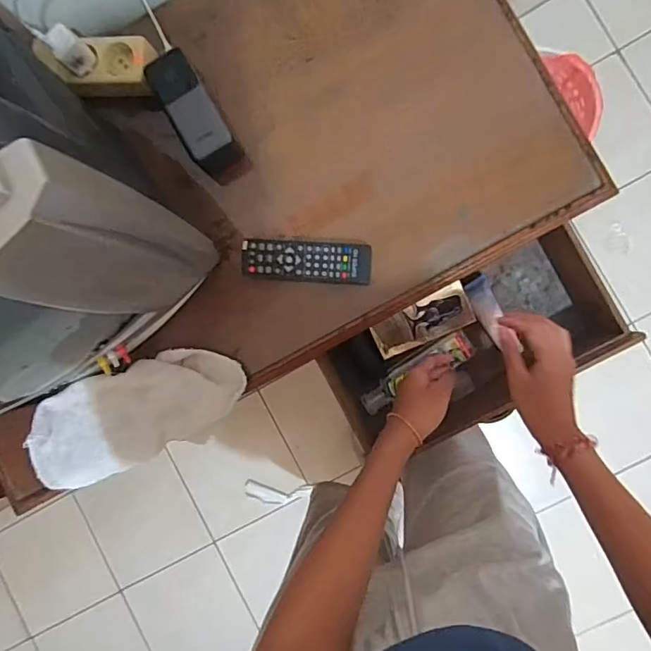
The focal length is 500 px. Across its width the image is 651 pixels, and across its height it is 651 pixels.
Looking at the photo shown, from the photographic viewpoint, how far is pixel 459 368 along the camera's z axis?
709 mm

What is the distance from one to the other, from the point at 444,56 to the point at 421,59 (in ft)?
0.087

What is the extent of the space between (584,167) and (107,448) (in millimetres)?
662

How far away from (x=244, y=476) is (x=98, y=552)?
1.760ft

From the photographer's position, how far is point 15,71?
367 millimetres

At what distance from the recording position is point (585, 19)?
4.146ft

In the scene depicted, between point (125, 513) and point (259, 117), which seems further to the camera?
point (125, 513)

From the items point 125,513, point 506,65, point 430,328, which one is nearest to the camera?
point 506,65

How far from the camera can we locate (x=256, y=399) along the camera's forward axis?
1324 millimetres

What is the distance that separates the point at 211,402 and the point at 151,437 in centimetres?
9.1

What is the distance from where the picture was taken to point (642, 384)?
1223mm

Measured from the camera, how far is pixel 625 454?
124.7 centimetres

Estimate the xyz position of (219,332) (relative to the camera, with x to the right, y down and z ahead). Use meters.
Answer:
(-0.130, 0.008, 0.611)

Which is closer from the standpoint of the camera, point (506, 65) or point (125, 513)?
point (506, 65)

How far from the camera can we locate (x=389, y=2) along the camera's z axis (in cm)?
59.2

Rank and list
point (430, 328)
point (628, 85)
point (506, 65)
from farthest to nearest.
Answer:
point (628, 85), point (430, 328), point (506, 65)

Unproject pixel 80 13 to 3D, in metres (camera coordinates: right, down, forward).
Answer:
(-0.332, -0.424, 0.678)

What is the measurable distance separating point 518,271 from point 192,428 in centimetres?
49.4

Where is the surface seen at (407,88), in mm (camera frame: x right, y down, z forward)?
(102, -294, 619)

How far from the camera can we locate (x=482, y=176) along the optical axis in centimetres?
63.0

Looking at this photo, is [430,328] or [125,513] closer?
[430,328]

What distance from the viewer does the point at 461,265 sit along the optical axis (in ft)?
1.890

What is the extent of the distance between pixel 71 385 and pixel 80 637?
1.244 meters
